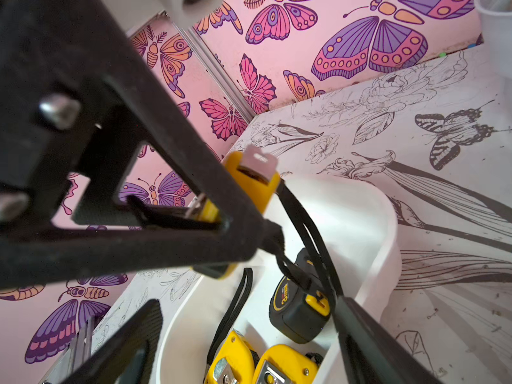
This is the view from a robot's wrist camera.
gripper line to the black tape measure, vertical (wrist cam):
Down by 76 millimeters
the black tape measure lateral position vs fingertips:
Right by 41 millimeters
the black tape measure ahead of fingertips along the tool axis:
53 millimeters
